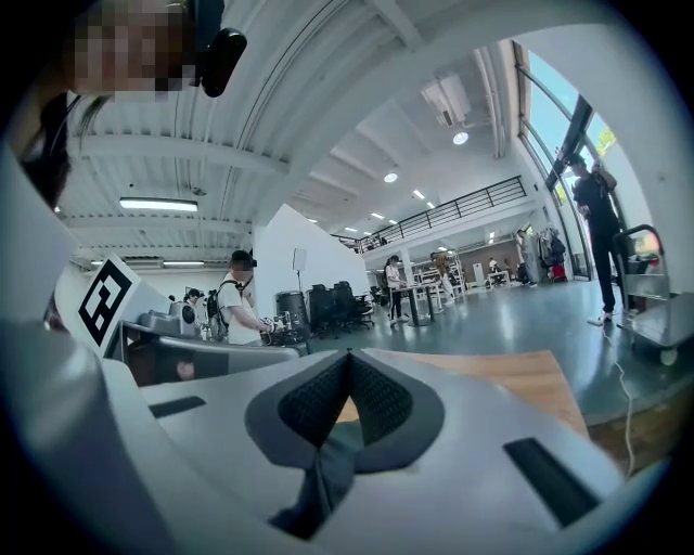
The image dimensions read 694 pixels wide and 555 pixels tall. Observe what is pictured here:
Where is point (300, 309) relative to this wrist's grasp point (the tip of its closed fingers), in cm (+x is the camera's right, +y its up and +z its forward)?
(-104.5, -74.5, 322.2)

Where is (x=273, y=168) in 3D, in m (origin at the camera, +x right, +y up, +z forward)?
(-0.958, 1.286, 1.734)

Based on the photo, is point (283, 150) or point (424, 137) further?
point (424, 137)

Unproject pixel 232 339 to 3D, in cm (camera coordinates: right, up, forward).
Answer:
(-102.8, -59.4, 118.5)

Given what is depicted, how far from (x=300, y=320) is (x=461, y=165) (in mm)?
7462

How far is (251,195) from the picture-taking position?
2.34m

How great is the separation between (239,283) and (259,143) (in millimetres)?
1596

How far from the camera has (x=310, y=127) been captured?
1.41 metres

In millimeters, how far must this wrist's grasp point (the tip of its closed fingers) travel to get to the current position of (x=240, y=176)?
2724

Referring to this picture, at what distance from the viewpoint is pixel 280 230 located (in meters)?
3.61

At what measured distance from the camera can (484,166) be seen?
4396mm

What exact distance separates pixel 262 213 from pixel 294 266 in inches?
44.70

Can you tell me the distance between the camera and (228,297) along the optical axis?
3.970 feet

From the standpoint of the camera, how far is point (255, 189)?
2215 mm

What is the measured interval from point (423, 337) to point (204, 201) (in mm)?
4259

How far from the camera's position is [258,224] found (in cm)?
305.0

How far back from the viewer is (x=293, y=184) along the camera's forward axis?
6.560 feet

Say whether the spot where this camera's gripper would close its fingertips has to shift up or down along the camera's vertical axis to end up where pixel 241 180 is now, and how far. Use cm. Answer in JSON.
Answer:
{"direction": "up", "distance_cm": 138.4}

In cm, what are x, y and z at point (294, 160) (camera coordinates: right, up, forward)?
(-69.9, 137.6, 174.9)

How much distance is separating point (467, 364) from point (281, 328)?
5.512 feet

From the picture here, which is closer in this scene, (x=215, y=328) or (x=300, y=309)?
(x=215, y=328)

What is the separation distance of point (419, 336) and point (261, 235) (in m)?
3.58

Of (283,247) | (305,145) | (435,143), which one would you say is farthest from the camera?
(435,143)

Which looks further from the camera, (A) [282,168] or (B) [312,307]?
(B) [312,307]

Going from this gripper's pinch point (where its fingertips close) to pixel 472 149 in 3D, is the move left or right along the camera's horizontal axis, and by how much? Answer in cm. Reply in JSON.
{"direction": "right", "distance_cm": 449.3}

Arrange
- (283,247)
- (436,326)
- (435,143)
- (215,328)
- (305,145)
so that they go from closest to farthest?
(215,328)
(305,145)
(436,326)
(283,247)
(435,143)

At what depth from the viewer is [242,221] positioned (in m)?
3.06
